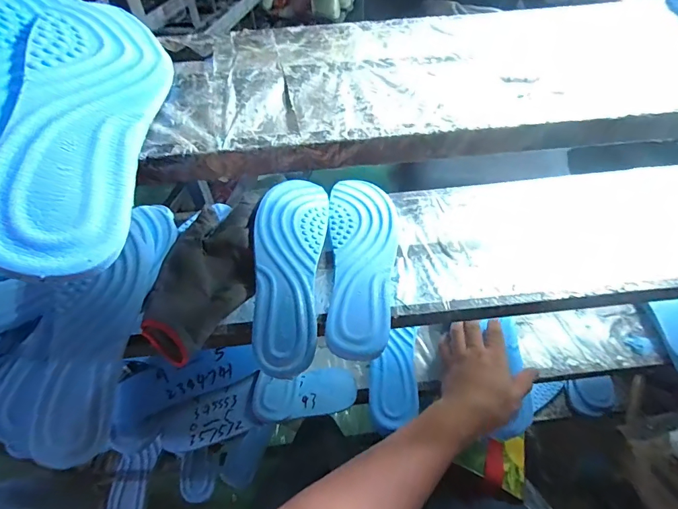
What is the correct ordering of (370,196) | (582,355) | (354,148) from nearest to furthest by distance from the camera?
(354,148) < (370,196) < (582,355)

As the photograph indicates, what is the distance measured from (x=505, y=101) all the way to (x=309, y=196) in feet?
0.925

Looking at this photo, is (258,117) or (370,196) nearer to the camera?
(258,117)

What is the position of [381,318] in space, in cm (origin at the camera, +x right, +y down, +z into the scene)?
(4.1, 6.2, 36.3)

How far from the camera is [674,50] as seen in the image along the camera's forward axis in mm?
286

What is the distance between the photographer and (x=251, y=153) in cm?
22.4

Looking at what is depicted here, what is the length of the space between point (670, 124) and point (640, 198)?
1.020 ft

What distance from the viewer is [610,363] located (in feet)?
1.755

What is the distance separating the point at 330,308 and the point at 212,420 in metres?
0.249

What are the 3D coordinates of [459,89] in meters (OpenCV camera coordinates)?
(0.083, -0.114, 0.258)

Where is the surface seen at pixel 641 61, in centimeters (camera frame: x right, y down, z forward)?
(22.7, -14.5, 28.2)

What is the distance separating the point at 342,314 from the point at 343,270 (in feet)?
0.199

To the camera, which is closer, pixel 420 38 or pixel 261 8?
pixel 420 38

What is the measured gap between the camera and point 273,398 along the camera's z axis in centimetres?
50.2

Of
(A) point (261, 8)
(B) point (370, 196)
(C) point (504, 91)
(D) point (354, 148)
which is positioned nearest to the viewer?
(D) point (354, 148)

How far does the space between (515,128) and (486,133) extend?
18mm

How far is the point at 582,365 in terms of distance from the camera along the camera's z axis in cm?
53.9

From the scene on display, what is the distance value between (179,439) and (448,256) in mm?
405

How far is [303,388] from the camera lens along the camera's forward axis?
0.518m

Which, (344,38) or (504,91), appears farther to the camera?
(344,38)

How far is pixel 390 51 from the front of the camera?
0.300m

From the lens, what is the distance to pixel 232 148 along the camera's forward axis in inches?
8.72

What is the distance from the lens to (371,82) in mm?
266
